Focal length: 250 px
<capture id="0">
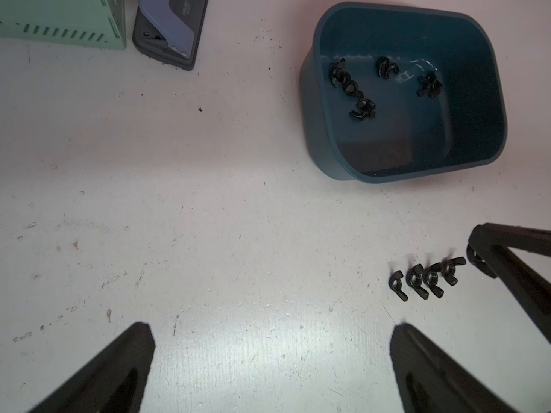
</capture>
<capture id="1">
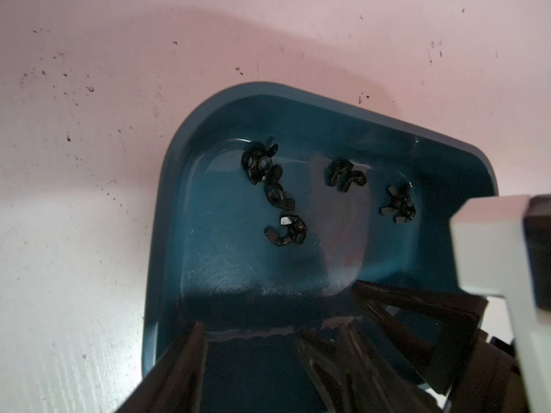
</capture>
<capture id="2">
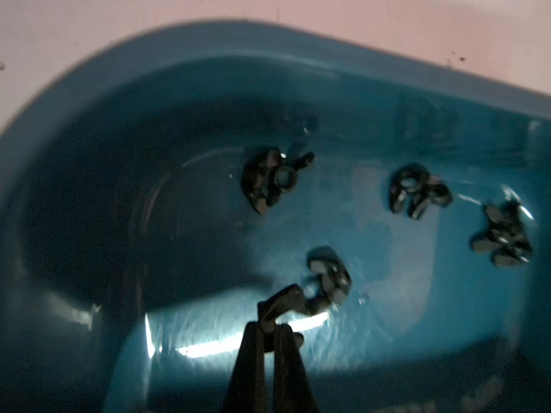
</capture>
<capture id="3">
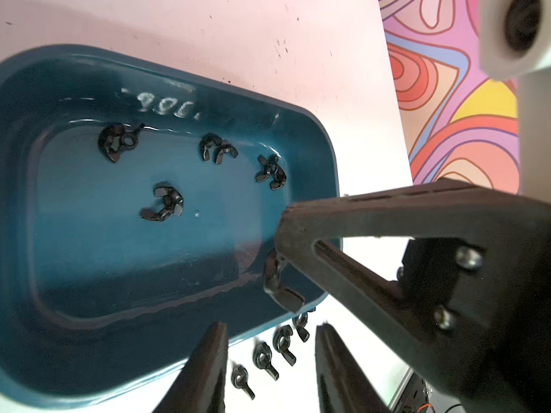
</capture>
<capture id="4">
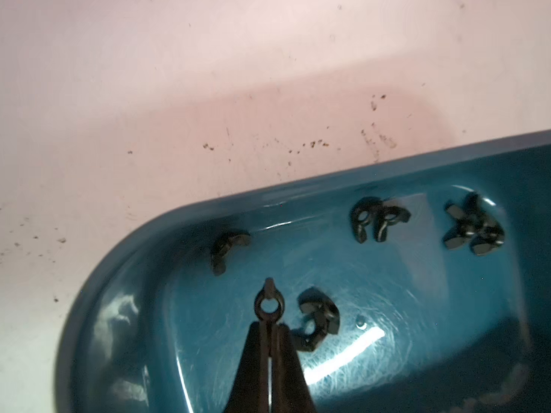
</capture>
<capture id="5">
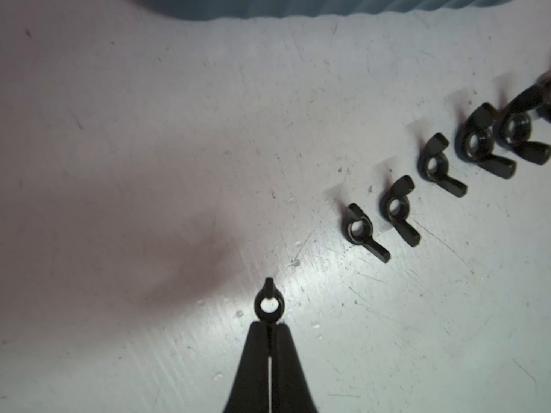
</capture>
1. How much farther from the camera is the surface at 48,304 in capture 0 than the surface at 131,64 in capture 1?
6.0 cm
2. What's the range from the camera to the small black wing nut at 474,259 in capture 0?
23.6 cm
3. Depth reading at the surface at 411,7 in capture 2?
12.1 cm
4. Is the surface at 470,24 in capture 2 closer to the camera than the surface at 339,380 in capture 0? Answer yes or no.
Yes
